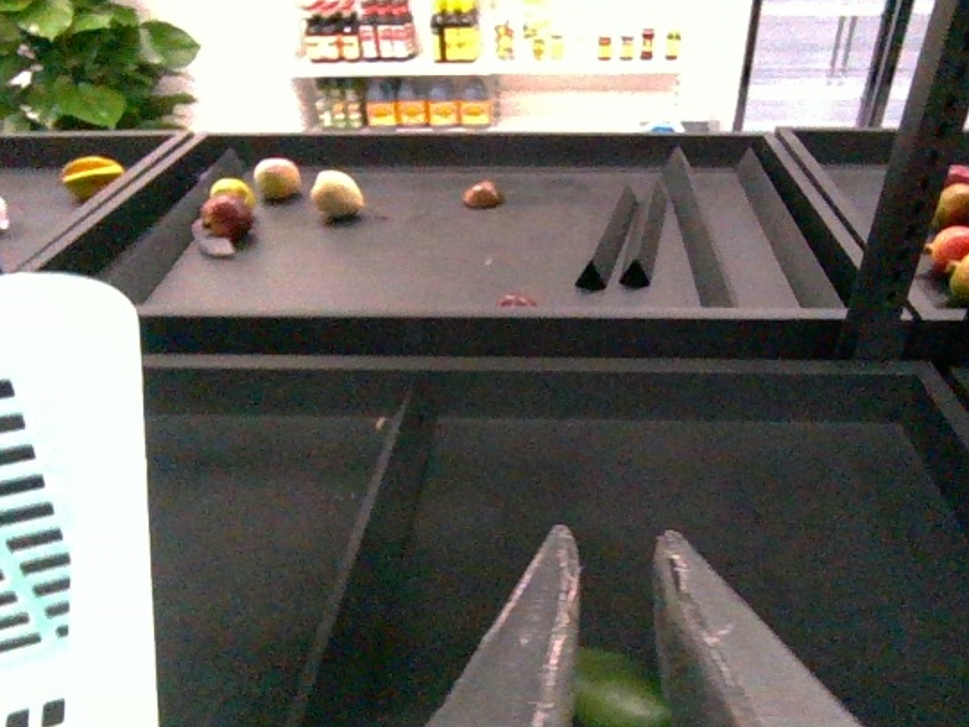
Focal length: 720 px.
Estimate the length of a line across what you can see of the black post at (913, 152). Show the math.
Actual span ~ 5.2 cm
Opposite edges: (894, 146), (949, 163)
Apparent span = sqrt((949 - 894)**2 + (163 - 146)**2) = 58 px
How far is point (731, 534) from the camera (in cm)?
70.0
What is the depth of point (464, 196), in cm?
139.1
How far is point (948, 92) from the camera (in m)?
0.62
